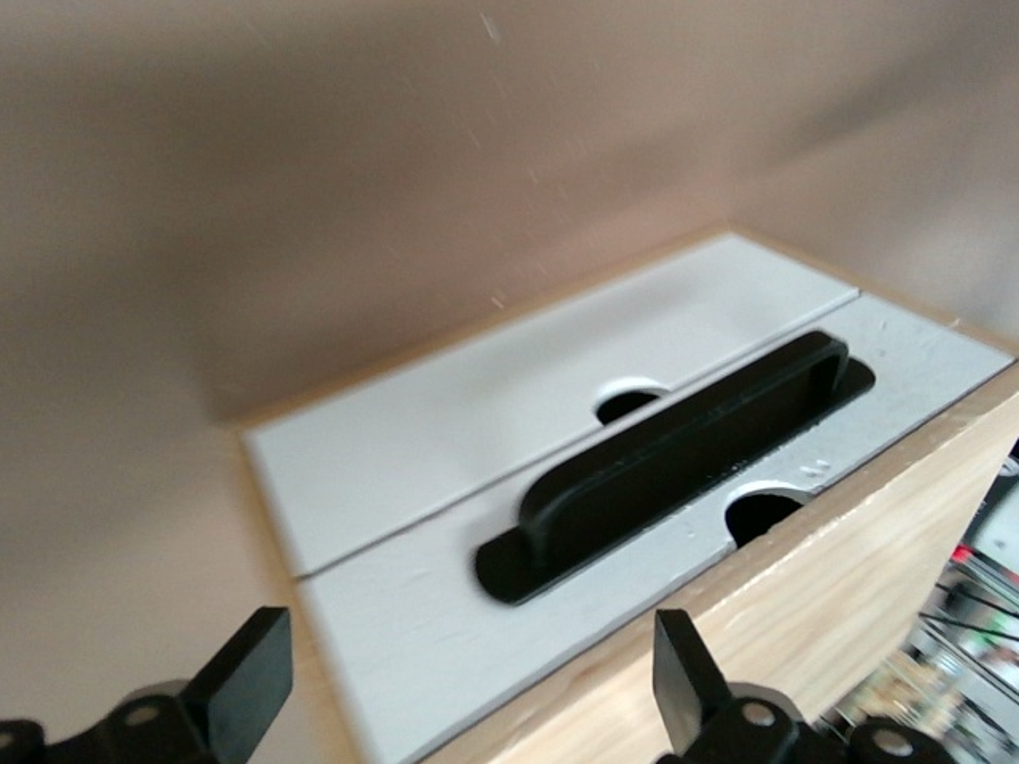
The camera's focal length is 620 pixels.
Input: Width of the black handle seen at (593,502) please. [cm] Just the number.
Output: 3.7
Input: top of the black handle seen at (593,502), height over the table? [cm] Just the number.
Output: 16.1
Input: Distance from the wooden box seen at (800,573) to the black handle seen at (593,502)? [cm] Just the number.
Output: 8.9
